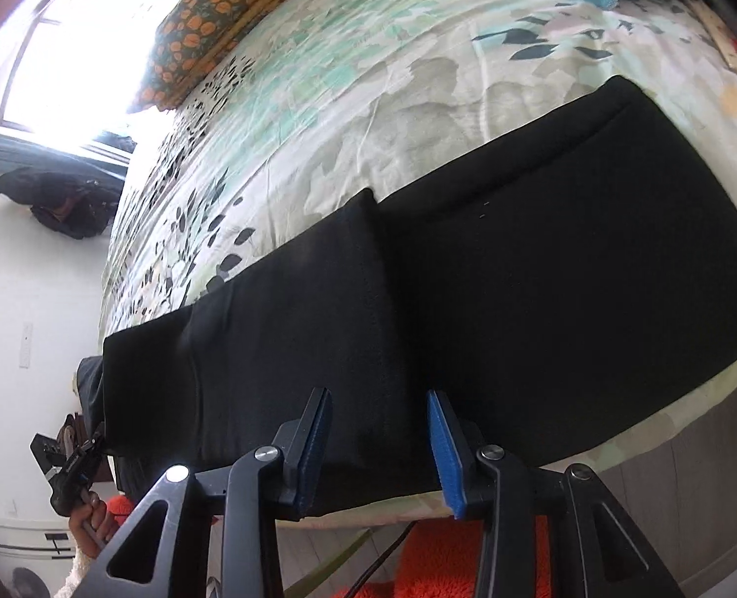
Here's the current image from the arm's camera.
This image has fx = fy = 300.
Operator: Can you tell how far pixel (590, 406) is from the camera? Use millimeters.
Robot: Close to 89 millimeters.
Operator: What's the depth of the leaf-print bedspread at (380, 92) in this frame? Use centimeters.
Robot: Around 19.2 centimeters.
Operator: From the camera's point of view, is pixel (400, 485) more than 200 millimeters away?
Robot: No.
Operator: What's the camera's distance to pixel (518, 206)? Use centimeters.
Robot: Depth: 11.5 centimeters.
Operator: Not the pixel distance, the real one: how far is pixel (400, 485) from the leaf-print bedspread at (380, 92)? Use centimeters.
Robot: Estimated: 25.7 centimeters.
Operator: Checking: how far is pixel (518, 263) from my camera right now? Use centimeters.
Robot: 11.3 centimeters from the camera.
